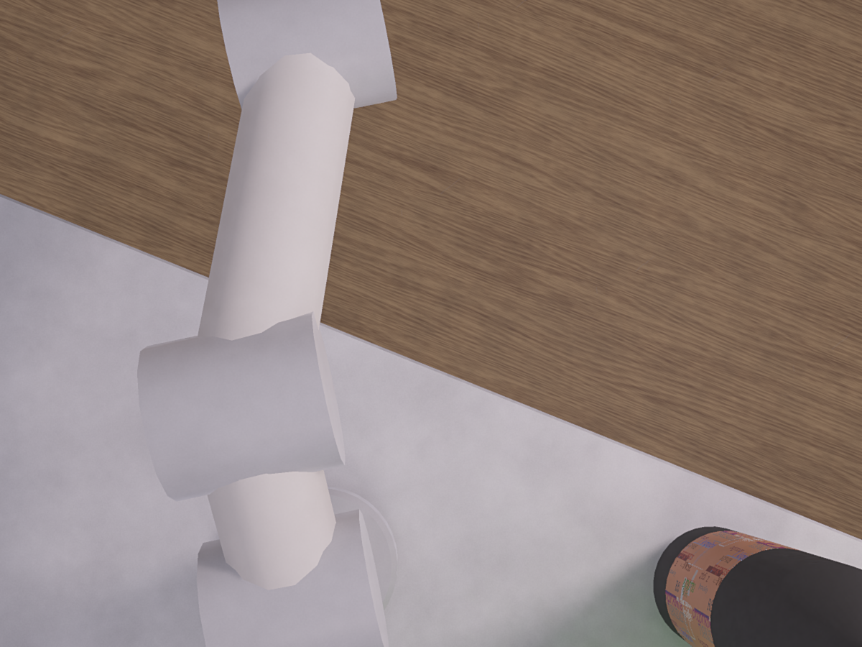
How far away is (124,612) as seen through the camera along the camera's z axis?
0.787 metres

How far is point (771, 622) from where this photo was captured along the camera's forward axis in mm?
555

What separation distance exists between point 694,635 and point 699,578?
0.037 m

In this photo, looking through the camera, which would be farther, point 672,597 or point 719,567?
point 672,597

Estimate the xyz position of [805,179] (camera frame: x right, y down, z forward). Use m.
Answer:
(0.612, -0.235, 1.759)

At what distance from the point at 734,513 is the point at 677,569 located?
0.088 meters

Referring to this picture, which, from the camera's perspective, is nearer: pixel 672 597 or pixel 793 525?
pixel 672 597

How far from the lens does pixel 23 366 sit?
80.4cm

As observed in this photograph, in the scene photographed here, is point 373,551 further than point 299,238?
Yes

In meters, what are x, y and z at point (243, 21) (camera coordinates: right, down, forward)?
(-0.105, -0.170, 0.607)

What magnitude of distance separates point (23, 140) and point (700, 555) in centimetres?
140.6

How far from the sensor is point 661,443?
1.711 meters

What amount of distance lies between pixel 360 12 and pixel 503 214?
114.8 cm

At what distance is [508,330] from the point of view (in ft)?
5.664

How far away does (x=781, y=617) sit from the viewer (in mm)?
552

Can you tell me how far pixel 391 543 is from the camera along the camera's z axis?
2.502 ft

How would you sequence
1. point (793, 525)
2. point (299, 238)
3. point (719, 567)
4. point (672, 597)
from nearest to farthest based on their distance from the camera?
point (299, 238), point (719, 567), point (672, 597), point (793, 525)

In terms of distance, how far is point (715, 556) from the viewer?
2.257 ft

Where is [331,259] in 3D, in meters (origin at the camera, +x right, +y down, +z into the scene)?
(-0.160, -0.104, 1.734)

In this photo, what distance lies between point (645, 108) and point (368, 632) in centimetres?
135.7

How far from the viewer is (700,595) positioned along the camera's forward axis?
2.192 ft

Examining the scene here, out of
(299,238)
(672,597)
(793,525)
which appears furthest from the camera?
(793,525)

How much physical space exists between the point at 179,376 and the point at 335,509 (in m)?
0.254
